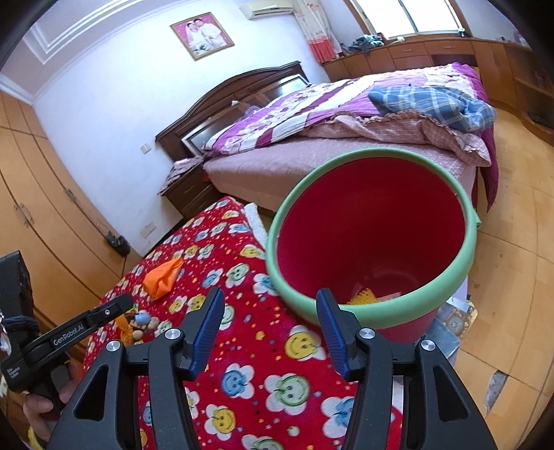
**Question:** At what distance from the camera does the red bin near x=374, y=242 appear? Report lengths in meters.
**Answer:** About 0.35 meters.

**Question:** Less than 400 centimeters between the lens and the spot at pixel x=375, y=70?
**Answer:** yes

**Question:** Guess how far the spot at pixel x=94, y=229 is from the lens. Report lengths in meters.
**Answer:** Approximately 1.27 meters.

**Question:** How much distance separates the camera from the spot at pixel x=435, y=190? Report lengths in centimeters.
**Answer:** Its depth is about 21 centimeters.

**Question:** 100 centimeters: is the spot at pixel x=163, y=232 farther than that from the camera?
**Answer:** yes

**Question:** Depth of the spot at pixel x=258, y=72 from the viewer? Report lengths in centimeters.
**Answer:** The camera is 200 centimeters from the spot at pixel x=258, y=72.

